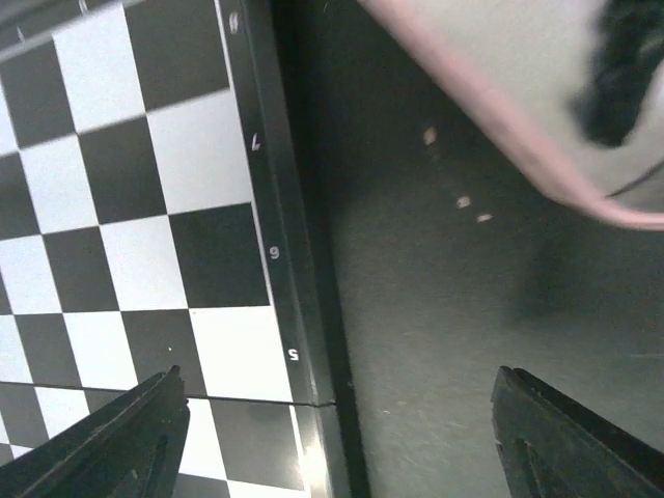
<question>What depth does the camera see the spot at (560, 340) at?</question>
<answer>It's roughly 11 cm from the lens.</answer>
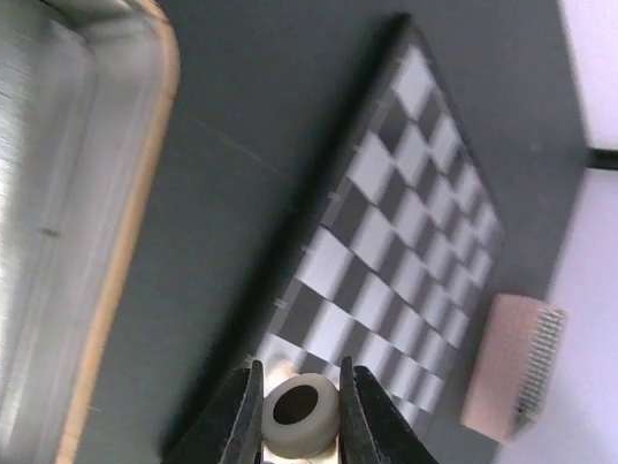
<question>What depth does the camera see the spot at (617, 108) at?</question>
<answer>It's roughly 71 cm from the lens.</answer>
